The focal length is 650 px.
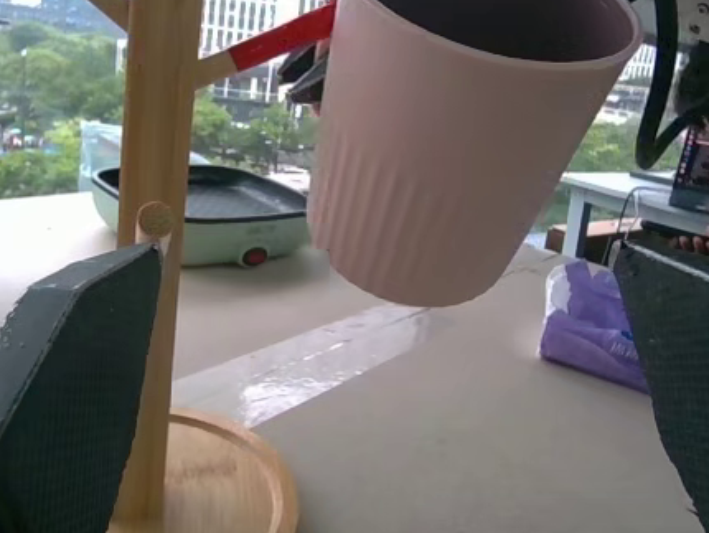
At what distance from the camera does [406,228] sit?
0.614 ft

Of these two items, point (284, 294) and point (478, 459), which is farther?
point (284, 294)

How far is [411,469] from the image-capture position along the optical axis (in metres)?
0.311

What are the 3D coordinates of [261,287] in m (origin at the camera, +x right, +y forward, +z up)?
(-0.071, 0.497, -0.016)

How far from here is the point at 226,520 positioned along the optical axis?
246 millimetres

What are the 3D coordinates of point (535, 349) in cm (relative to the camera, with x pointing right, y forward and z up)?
(12.8, 47.4, -5.8)

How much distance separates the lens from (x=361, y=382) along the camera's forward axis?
0.388 meters

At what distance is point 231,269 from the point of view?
1.719 feet

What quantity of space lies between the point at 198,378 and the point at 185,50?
0.213 meters

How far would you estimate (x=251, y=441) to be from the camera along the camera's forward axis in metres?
0.294

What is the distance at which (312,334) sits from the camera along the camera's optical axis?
1.434 feet

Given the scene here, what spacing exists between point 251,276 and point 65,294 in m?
0.448

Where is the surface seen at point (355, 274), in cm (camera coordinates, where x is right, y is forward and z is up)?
(0.0, 21.2, -0.2)

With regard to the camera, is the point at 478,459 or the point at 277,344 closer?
the point at 478,459

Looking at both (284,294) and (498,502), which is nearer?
(498,502)

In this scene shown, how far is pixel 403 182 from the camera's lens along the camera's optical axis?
17.7cm

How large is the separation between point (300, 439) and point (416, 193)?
18.0cm

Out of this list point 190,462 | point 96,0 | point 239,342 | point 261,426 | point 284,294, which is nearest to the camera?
point 96,0

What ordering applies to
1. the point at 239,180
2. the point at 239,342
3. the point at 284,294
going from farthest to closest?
the point at 239,180 > the point at 284,294 > the point at 239,342

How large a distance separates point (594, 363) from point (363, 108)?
0.331 meters

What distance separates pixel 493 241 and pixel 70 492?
0.482ft

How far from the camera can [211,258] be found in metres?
0.503

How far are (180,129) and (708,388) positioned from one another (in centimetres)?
16.0
